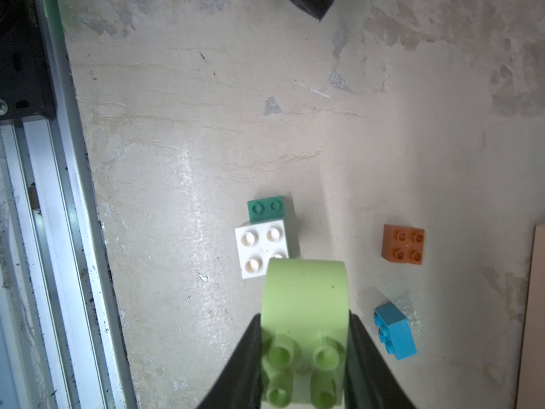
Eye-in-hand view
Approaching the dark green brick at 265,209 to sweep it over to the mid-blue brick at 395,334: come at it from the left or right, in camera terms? Left.
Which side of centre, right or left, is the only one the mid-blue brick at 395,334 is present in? Right.
